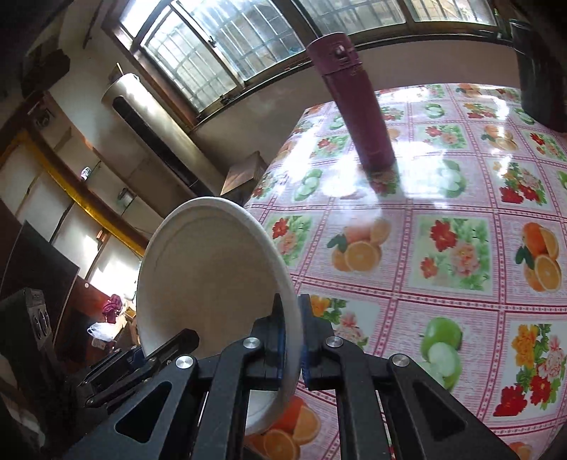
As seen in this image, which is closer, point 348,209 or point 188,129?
point 348,209

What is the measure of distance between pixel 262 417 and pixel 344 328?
0.486 feet

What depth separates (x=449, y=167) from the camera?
24.8cm

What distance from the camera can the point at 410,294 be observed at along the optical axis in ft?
0.643

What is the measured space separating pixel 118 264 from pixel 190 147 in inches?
48.51

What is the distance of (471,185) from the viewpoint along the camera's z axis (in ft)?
0.700

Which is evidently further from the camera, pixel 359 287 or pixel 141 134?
pixel 141 134

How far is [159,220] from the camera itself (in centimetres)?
174.9

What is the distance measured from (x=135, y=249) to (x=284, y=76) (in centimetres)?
183.5

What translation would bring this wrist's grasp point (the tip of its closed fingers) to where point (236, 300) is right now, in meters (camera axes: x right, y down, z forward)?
(-0.040, 0.006, 0.026)

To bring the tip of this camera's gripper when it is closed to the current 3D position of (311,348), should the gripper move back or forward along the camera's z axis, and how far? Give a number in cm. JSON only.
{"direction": "back", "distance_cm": 5.2}

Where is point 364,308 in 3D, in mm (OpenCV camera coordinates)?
(80, 69, 215)

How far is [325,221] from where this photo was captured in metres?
0.318

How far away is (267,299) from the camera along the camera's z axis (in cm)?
13.8

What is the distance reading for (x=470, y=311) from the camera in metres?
0.148

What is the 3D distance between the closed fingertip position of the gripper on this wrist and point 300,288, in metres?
0.145

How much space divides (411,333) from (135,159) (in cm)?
224.7

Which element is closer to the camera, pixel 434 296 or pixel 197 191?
pixel 434 296

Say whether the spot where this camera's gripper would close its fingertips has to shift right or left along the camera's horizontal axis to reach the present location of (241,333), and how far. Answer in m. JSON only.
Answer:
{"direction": "left", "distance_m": 0.037}

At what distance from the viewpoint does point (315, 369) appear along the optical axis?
0.069 metres

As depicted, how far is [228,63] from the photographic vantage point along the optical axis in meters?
1.153

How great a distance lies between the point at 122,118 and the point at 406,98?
190.4 cm

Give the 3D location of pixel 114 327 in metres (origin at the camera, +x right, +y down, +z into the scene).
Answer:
(-1.506, 0.720, 1.328)

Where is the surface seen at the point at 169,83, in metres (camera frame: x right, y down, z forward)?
(-1.108, -1.488, 1.386)

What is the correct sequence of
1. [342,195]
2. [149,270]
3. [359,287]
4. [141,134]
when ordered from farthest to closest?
[141,134] → [342,195] → [359,287] → [149,270]

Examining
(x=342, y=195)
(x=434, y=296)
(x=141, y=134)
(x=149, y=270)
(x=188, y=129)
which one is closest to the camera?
(x=149, y=270)

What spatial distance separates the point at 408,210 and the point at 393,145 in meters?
0.165
